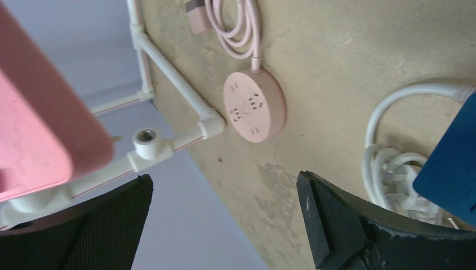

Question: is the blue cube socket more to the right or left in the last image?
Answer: Right

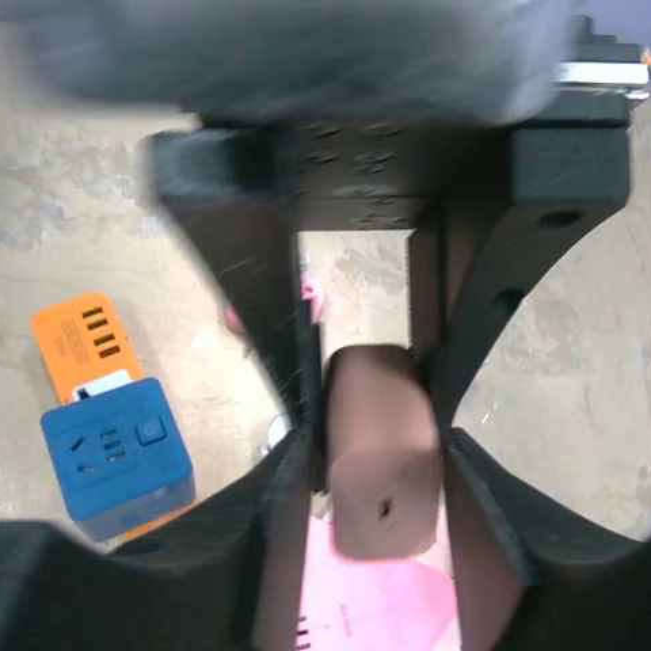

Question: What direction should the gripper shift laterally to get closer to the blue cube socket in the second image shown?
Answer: Left

